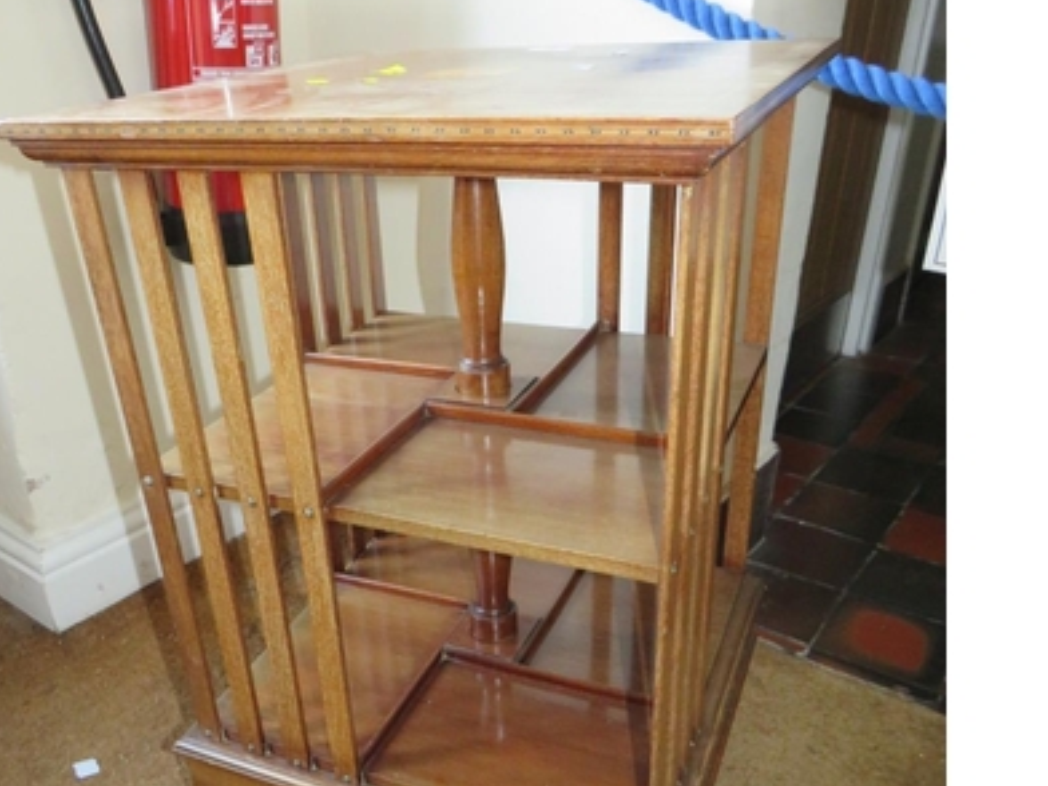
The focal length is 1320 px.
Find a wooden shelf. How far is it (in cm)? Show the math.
Pixel: (544, 731)
Edge pixels: (372, 784), (755, 602)
Size in the image = sqrt((755 - 372)^2 + (784 - 602)^2) = 424 px
Physical size ≈ 42.0 cm
Distance from the camera = focal length * physical size / size in the image = 1320 * 42.0 / 424 = 130.8 cm
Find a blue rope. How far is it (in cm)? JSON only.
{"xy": [691, 4], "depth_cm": 139.7}
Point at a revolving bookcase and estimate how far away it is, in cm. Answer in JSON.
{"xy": [455, 461], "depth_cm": 122.9}
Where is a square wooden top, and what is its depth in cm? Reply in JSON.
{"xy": [447, 113], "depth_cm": 95.7}
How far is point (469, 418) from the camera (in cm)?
129.8
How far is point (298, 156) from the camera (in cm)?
99.4
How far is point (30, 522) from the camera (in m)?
1.65
